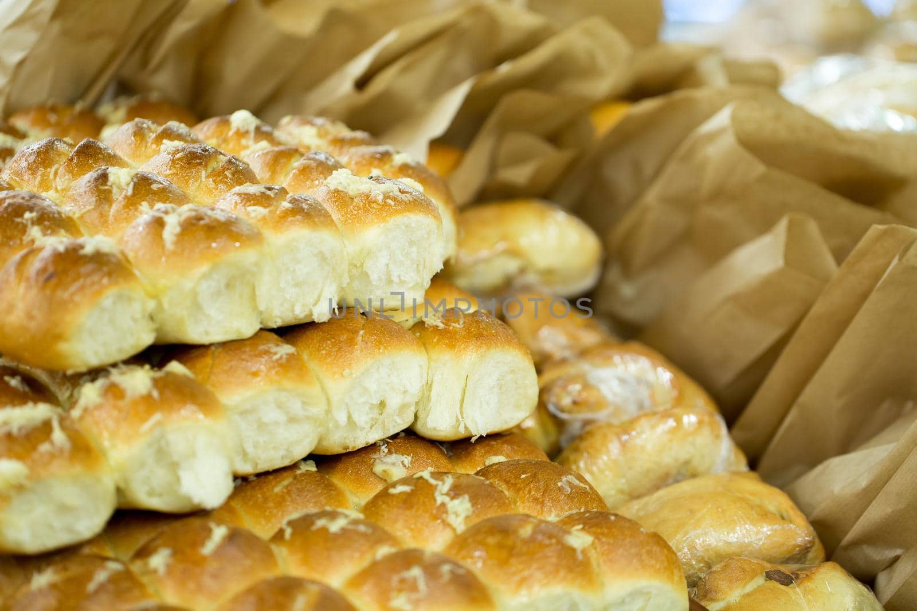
**the golden brown bun at [727, 522] broader than 4 centimetres
True or false?**
true

**From where this photo was taken, how far away is the golden brown bun at [727, 522]?**
58.2 centimetres

